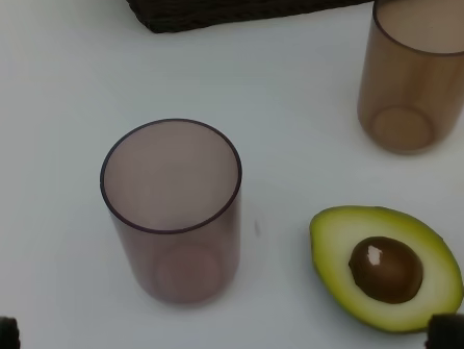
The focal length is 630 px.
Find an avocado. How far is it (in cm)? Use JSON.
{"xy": [387, 266], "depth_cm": 34.1}
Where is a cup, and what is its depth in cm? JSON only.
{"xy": [171, 210], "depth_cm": 39.7}
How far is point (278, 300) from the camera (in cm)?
38.3
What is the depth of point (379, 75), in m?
0.39
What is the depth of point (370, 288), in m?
0.34
